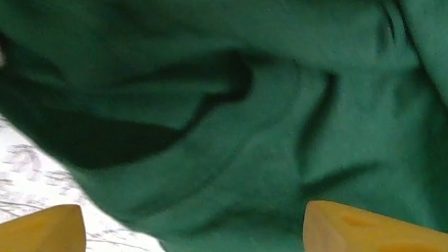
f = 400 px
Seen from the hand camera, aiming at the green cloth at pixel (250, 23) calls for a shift up.
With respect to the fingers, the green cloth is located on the right.
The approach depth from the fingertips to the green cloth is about 10.7 cm.
